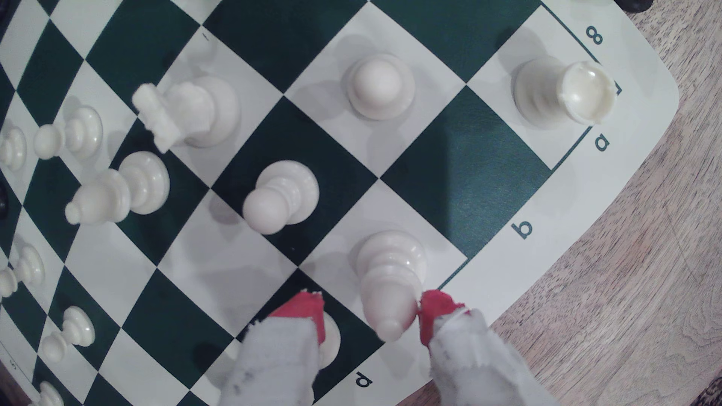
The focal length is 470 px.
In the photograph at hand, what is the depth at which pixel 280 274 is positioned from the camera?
14.3cm

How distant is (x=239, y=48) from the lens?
126 millimetres

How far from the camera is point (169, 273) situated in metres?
0.145

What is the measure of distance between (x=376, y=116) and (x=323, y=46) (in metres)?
0.026

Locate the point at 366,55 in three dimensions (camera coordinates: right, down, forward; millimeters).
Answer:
(-4, -45, 126)

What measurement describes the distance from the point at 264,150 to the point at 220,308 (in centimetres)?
5.6

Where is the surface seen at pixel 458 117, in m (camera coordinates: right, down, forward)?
(0.023, -0.027, 0.129)

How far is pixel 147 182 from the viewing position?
0.420 feet

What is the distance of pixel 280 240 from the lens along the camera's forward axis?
14.0cm

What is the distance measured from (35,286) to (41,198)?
0.045 m

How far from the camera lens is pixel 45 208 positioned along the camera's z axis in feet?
0.466

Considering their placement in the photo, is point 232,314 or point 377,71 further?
point 232,314

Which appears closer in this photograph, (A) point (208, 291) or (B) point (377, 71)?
(B) point (377, 71)

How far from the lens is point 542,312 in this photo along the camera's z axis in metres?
0.144

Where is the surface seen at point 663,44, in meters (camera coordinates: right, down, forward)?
(0.098, -0.058, 0.120)

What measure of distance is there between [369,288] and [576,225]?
0.069m

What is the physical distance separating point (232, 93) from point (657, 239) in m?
0.149

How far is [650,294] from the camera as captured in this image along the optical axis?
5.58 inches

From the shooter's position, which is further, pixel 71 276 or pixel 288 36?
pixel 71 276

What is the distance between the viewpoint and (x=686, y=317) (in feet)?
0.474

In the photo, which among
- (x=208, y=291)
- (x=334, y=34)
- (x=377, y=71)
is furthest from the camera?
(x=208, y=291)

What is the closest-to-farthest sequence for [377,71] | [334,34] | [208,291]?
[377,71], [334,34], [208,291]
